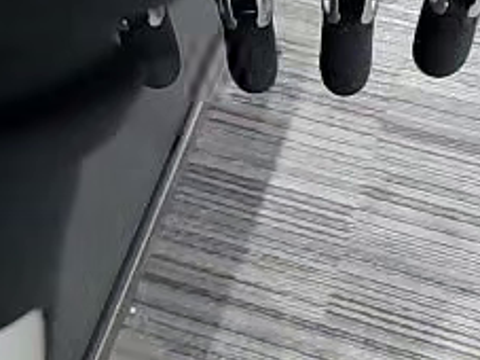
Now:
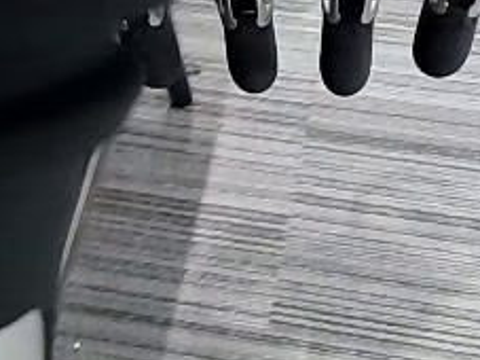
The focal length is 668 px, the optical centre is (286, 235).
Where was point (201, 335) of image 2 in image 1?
[256, 316]
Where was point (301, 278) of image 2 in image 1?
[362, 272]
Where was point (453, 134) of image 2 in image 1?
out of view
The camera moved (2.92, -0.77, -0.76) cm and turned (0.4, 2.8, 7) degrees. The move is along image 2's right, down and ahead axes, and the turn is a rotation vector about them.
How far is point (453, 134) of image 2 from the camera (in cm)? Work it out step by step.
Same point in image 1: out of view, so can't triangulate
Estimated depth ≈ 64.7 cm
